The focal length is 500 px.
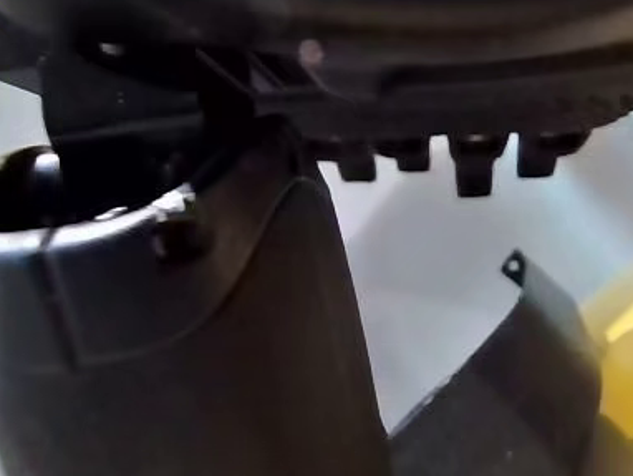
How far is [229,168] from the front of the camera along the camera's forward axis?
0.196ft

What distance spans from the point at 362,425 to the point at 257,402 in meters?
0.023

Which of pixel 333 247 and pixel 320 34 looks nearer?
pixel 320 34

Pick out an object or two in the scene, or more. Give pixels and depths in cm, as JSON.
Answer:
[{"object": "housing", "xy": [506, 420], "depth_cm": 11.1}]

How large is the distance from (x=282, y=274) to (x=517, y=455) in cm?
7.4

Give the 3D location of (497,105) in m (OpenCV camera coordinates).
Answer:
(0.025, -0.018, 0.065)

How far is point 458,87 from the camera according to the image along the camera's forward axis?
0.199ft

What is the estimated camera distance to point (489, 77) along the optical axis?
58 mm

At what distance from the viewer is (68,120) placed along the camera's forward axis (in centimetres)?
6.3

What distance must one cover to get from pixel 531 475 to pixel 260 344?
75mm

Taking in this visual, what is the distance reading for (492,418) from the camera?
111mm

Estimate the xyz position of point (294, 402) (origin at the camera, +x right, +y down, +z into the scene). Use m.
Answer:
(-0.003, 0.021, 0.067)

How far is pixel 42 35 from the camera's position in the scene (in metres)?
0.069

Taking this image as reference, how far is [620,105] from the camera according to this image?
0.065m

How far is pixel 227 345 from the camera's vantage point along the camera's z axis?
61 millimetres
